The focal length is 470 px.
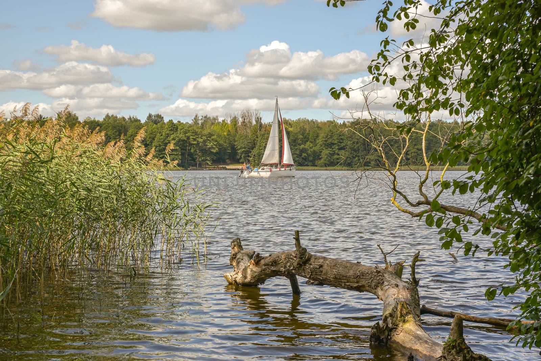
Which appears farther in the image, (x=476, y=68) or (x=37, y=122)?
(x=37, y=122)

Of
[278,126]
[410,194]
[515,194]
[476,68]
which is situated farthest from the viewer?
[278,126]

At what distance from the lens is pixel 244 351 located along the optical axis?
6.43 metres

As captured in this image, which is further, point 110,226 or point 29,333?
point 110,226

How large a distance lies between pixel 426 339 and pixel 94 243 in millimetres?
7827

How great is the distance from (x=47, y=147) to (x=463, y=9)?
304 inches

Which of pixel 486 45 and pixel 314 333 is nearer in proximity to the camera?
pixel 486 45

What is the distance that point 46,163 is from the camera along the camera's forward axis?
8422 millimetres

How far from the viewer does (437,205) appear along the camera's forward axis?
10.7ft

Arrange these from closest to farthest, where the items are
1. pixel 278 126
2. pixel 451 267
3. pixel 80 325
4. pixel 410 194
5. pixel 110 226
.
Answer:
pixel 80 325 → pixel 110 226 → pixel 451 267 → pixel 410 194 → pixel 278 126

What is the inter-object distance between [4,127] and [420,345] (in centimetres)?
850

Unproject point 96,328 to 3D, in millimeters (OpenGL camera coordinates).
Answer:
(-2621, -2223, -7070)

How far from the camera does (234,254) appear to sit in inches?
401

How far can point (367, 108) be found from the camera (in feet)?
20.9

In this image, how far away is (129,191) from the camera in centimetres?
1034

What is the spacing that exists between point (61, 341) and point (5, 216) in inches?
94.0

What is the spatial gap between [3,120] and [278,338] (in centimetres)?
679

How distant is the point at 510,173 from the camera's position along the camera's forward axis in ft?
9.43

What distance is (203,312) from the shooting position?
27.1 feet

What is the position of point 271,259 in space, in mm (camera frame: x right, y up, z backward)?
(10, -1491, -8828)

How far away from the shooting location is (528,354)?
6355 mm

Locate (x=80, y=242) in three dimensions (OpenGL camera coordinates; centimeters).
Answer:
(-398, -131, -983)

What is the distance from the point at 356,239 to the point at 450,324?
29.3ft
